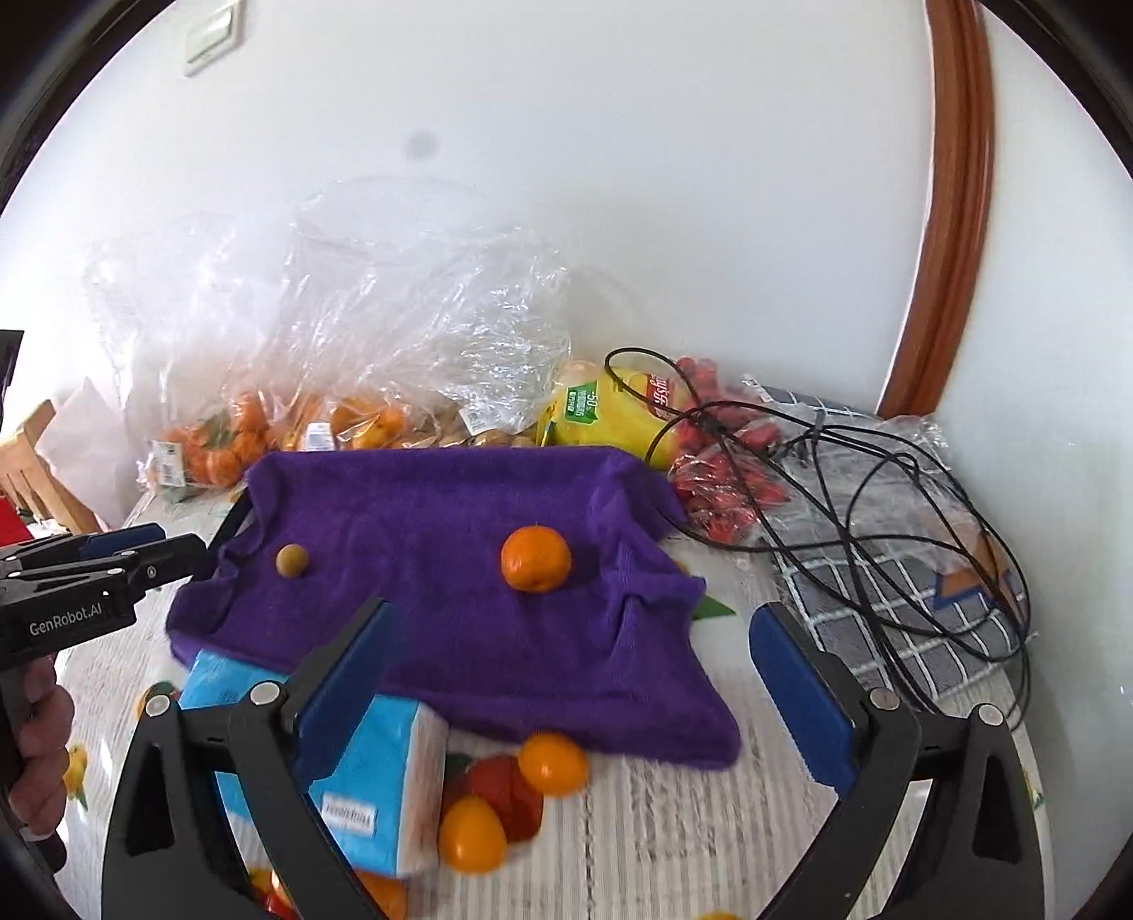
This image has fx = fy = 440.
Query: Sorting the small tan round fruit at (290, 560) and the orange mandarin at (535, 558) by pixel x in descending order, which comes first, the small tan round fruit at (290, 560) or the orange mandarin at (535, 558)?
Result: the orange mandarin
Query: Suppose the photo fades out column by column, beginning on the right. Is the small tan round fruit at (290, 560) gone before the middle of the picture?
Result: no
